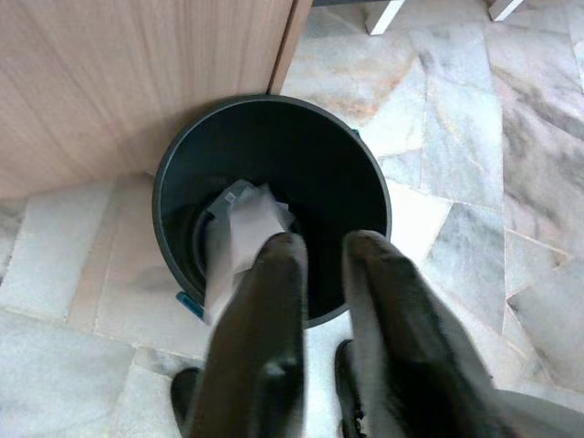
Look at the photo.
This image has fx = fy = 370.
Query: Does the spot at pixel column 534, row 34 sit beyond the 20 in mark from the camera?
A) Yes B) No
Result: A
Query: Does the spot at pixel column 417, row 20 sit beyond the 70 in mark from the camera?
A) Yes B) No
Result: B
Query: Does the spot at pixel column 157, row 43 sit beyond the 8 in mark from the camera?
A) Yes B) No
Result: A
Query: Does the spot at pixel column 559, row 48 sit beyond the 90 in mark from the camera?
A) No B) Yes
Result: A
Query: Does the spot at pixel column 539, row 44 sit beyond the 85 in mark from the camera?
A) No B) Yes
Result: A
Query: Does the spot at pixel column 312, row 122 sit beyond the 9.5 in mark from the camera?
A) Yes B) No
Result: A
